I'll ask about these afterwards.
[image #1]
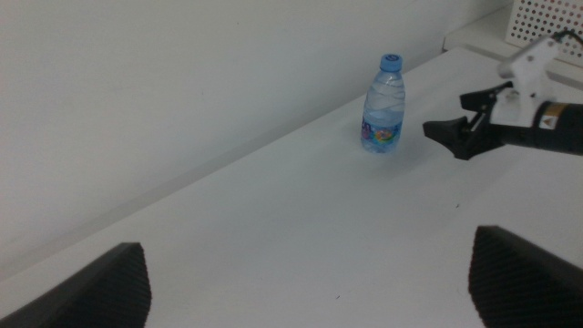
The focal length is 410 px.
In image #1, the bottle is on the right.
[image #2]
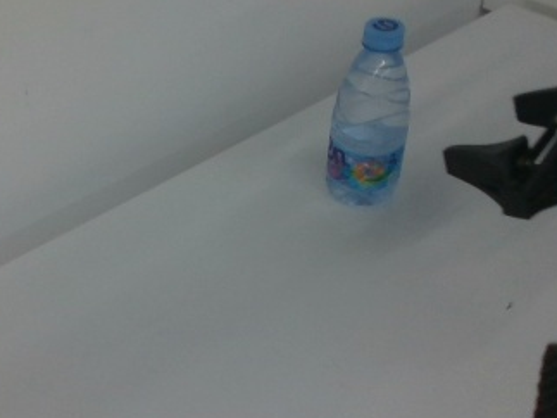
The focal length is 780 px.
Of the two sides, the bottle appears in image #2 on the right.
